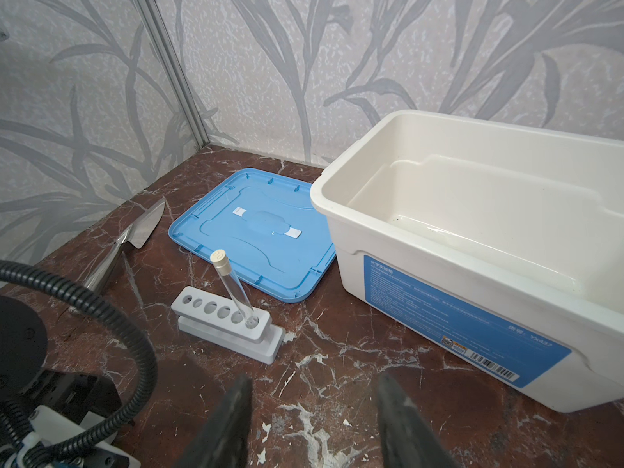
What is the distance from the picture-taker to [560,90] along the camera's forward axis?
380 mm

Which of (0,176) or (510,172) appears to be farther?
(0,176)

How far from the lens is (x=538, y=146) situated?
0.315 m

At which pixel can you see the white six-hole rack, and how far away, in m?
(225,320), 0.335 m

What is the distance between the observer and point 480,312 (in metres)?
0.237

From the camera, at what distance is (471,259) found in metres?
0.203

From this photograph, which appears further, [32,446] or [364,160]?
[364,160]

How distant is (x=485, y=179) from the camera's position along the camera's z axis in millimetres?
368

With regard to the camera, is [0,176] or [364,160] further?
[0,176]

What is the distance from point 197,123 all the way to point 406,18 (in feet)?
2.110

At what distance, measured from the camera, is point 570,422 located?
26.5 cm

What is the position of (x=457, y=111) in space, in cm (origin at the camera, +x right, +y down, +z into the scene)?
(25.2, -19.9, 46.1)

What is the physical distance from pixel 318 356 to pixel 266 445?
10.4cm

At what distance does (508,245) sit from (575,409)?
8.10 inches

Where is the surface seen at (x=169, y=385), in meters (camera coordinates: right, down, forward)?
(-0.183, 0.183, 0.336)

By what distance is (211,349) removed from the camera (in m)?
0.363

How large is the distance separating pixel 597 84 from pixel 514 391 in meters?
0.393

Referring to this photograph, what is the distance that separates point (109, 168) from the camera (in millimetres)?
673
